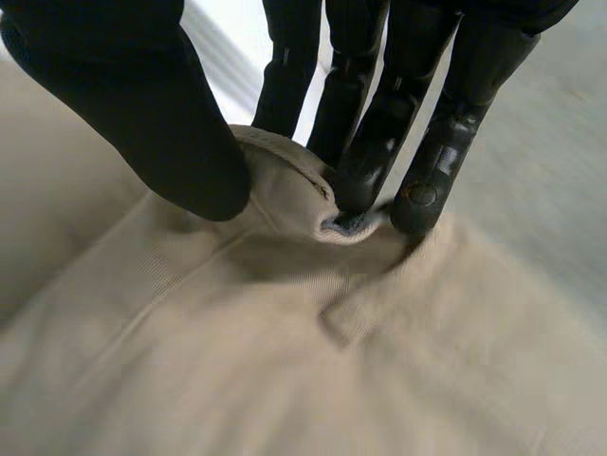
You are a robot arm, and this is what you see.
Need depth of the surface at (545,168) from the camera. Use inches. Looks like 23.7 in.
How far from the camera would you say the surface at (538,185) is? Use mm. Around 601 mm.
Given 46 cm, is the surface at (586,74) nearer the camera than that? no
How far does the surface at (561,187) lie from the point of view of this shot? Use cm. The depth is 58.2 cm.
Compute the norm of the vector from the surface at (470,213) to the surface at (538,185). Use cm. About 10.9 cm, straight-line.
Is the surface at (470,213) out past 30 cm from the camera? yes
